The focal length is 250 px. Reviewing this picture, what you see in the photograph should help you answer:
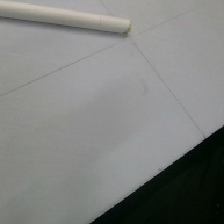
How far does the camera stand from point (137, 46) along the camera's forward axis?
22.5 centimetres

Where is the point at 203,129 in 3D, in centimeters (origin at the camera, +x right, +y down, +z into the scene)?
(7.4, 1.4, 21.0)

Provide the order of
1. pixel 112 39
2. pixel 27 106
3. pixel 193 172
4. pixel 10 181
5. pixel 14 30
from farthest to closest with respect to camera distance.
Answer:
1. pixel 193 172
2. pixel 112 39
3. pixel 14 30
4. pixel 27 106
5. pixel 10 181

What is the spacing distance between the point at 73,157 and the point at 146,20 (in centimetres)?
14.8

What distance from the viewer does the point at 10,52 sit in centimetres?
19.2

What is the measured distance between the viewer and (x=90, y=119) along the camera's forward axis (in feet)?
0.61

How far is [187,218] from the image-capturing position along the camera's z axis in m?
0.24

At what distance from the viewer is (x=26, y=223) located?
14.9cm

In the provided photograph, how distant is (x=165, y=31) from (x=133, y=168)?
134 mm

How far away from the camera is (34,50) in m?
0.20

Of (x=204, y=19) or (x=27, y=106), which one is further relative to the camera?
(x=204, y=19)

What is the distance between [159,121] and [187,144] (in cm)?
2.8

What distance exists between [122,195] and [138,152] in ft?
0.11

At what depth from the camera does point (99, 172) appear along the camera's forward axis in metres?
0.17

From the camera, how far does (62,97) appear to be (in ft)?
0.62

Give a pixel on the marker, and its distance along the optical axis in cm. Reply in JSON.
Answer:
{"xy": [40, 14], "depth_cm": 20.3}

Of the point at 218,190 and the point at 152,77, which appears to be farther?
the point at 218,190

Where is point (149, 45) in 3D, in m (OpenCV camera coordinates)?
(0.033, -0.059, 0.229)
